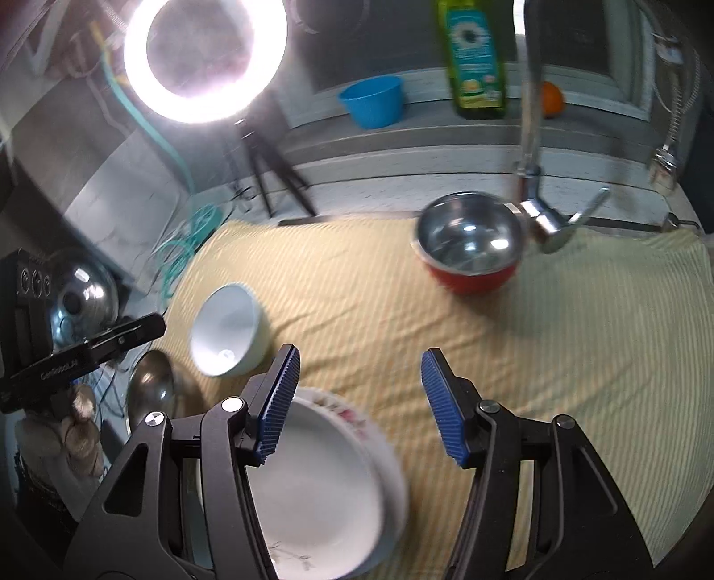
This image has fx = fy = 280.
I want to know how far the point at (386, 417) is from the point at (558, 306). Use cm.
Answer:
19.7 centimetres
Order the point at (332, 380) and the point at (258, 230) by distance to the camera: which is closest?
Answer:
the point at (332, 380)
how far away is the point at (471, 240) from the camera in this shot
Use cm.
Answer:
27.4 centimetres
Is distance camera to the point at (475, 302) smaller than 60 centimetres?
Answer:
yes
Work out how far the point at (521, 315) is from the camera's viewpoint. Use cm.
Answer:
23.0 centimetres
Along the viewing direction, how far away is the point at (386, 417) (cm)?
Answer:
22.7 centimetres
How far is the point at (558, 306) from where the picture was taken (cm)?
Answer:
21.9 centimetres
